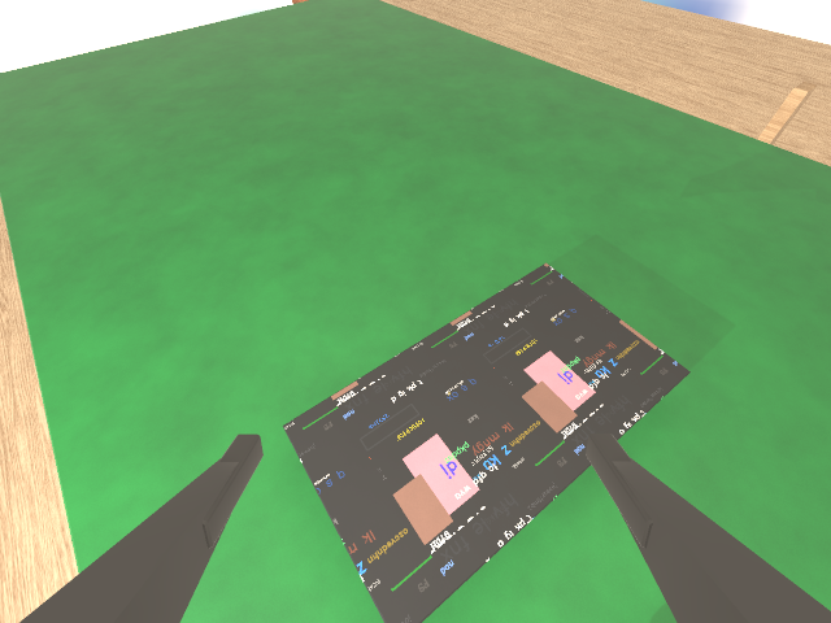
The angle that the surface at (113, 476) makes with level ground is 0°.
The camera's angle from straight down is 38°.
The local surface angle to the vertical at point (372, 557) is 90°.
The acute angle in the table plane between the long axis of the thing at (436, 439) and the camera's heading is 56°.
